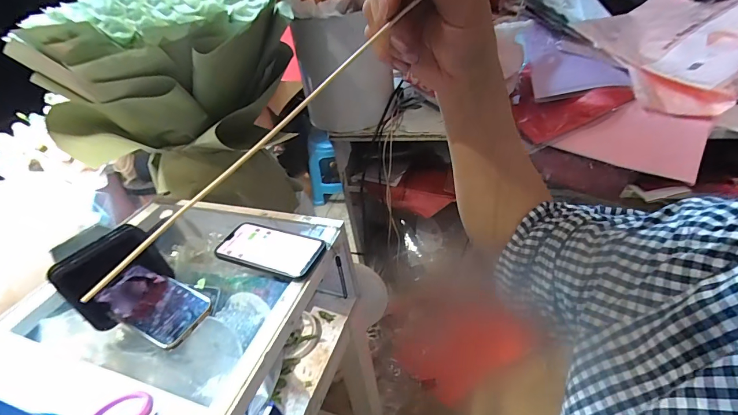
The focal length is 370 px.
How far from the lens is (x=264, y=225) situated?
1.943 ft

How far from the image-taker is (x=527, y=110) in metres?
0.813

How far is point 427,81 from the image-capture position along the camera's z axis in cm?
27.8

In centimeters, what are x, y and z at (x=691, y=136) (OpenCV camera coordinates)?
(59.5, -13.2, 67.5)

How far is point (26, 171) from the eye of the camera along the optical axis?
1.162 meters

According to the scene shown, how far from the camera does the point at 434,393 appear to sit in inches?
43.26

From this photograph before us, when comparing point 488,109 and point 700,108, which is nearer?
point 488,109

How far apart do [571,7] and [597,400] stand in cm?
108.2

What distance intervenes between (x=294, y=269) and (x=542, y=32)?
29.31 inches

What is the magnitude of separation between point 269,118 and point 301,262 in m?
1.182

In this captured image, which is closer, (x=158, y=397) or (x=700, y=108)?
(x=158, y=397)

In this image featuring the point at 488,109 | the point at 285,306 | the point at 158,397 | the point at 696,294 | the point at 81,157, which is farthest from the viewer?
the point at 81,157

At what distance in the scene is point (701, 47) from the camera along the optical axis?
2.581 feet

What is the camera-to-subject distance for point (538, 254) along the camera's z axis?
1.029 feet

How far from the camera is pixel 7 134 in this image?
117.4cm

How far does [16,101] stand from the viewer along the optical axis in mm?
1187

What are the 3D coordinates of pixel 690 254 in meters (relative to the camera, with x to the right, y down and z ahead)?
(0.168, 0.025, 0.191)

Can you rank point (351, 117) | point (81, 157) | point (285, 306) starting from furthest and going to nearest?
point (351, 117)
point (81, 157)
point (285, 306)

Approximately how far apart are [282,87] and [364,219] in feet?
2.176

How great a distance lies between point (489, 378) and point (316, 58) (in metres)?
1.014

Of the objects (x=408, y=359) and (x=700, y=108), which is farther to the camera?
(x=408, y=359)

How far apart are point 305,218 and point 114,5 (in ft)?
1.475

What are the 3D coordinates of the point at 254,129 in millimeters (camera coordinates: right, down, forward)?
(-251, -171, 805)
